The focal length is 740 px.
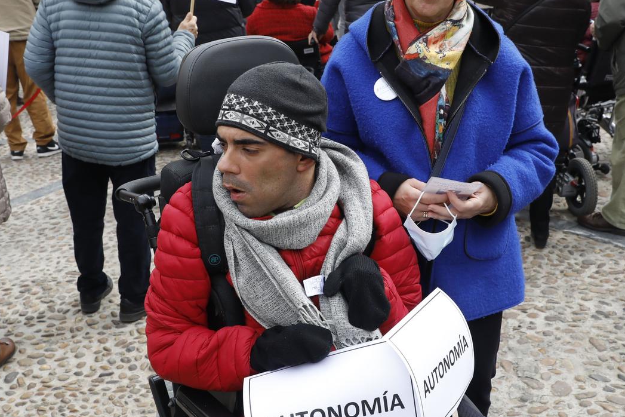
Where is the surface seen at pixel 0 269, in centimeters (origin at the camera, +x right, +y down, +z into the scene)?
(-199, 39, 476)

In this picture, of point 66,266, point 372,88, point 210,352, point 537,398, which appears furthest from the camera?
point 66,266

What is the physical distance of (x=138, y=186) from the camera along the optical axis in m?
2.39

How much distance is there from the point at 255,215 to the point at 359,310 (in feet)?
1.10

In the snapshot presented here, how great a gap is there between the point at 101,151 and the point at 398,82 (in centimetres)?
209

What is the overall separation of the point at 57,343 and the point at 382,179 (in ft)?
8.08

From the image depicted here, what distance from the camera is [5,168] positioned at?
22.6 ft

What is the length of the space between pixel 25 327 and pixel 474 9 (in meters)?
3.02

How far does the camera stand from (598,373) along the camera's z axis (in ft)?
11.3

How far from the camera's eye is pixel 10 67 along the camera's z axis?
7035 mm

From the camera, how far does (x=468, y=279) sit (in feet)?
7.28

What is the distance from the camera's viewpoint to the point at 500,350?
365cm

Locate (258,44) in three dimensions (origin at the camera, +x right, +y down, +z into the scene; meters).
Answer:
(-0.15, -0.46, 2.08)

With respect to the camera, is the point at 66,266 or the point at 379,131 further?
the point at 66,266

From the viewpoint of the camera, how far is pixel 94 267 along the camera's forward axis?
13.4ft

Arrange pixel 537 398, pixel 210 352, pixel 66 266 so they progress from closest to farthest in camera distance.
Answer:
pixel 210 352 < pixel 537 398 < pixel 66 266

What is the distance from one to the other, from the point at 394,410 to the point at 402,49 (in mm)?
1010

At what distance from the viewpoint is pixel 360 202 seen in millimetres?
1837

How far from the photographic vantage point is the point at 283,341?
5.34 ft

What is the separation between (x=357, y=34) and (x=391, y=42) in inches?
4.1

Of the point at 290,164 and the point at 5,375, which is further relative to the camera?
the point at 5,375

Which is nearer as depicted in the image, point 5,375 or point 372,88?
point 372,88

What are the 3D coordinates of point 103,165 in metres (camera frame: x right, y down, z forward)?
(-1.09, -0.23, 3.87)
